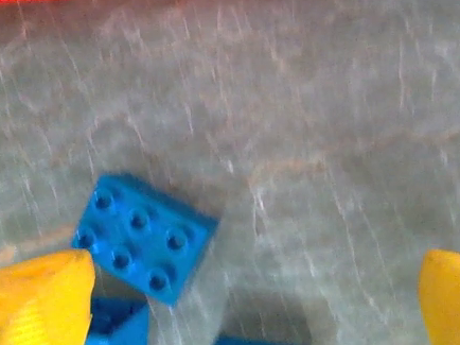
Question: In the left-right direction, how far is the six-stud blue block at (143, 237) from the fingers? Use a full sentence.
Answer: To line the gripper up with the six-stud blue block at (143, 237), it needs to move 42 mm to the left.

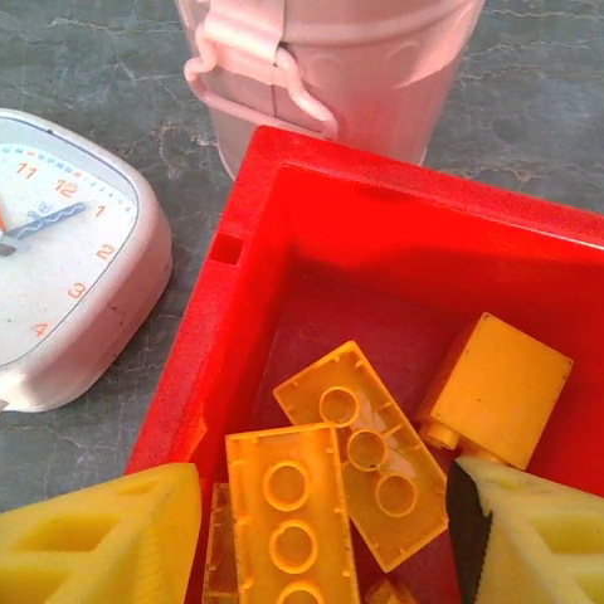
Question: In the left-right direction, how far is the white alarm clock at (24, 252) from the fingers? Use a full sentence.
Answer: To line the gripper up with the white alarm clock at (24, 252), it needs to move 98 mm to the left.

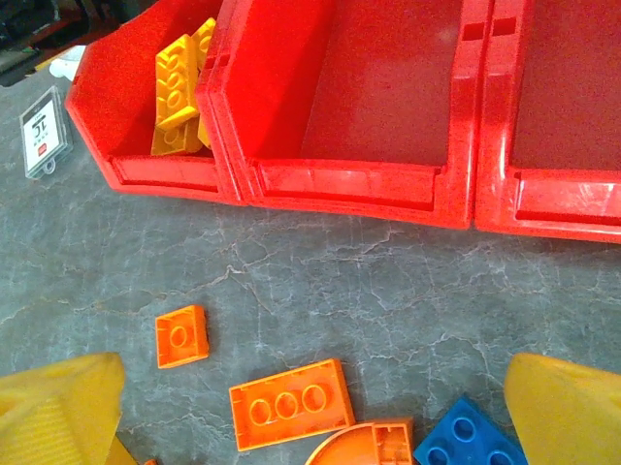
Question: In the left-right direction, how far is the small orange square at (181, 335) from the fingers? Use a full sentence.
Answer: To line the gripper up with the small orange square at (181, 335), it needs to move 83 mm to the left.

